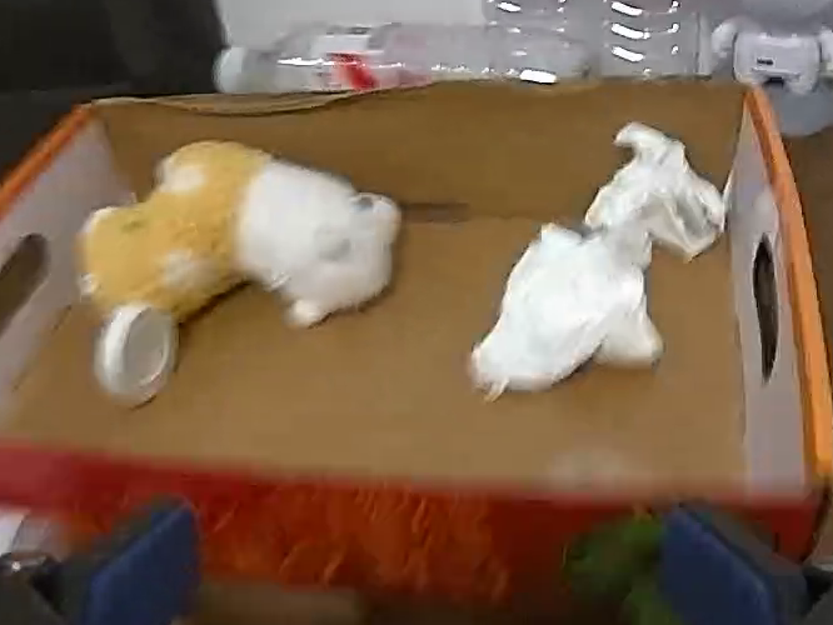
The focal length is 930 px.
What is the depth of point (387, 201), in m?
0.412
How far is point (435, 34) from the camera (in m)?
0.496
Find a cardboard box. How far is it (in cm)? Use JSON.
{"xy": [247, 428], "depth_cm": 35.7}
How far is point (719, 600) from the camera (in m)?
0.114
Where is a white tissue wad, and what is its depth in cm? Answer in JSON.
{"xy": [651, 196], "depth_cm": 39.2}
